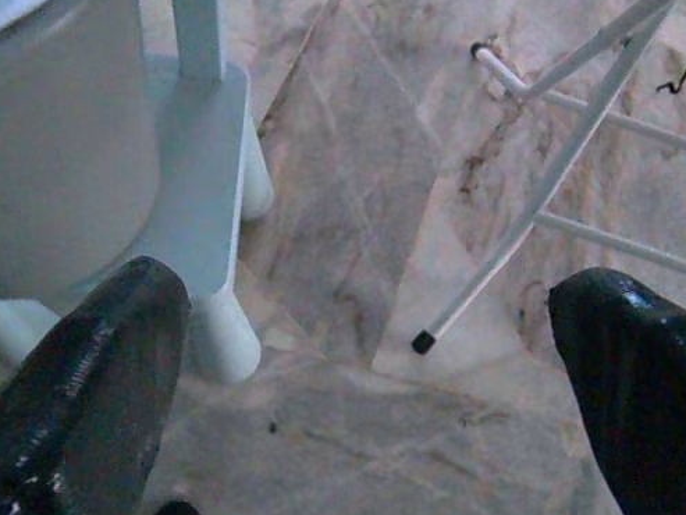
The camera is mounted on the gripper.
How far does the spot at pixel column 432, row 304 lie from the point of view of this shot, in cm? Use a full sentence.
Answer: The spot at pixel column 432, row 304 appears at a camera distance of 85.3 centimeters.
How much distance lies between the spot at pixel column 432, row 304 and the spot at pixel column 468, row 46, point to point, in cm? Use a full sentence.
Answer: The spot at pixel column 432, row 304 and the spot at pixel column 468, row 46 are 51.8 centimeters apart.
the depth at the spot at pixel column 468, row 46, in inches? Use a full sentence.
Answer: Looking through the camera, the spot at pixel column 468, row 46 is about 41.3 inches away.
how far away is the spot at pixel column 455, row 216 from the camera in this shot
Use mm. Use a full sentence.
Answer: In this image, the depth of the spot at pixel column 455, row 216 is roughly 912 millimeters.
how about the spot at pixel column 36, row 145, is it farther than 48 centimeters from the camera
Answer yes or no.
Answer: No
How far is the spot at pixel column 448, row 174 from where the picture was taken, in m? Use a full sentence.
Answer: The spot at pixel column 448, row 174 appears at a camera distance of 0.939 meters.
